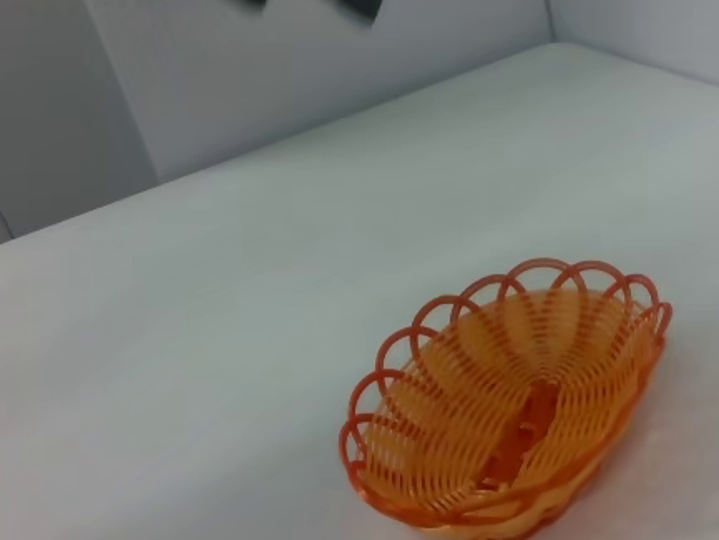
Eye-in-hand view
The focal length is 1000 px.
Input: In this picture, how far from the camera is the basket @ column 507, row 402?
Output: Approx. 45.0 cm
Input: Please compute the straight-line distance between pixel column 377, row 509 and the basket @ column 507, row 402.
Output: Approx. 8.6 cm
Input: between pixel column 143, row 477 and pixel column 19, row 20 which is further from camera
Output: Pixel column 19, row 20
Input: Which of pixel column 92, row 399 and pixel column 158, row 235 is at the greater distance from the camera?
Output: Pixel column 158, row 235
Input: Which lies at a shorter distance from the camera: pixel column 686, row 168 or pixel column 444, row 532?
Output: Pixel column 444, row 532
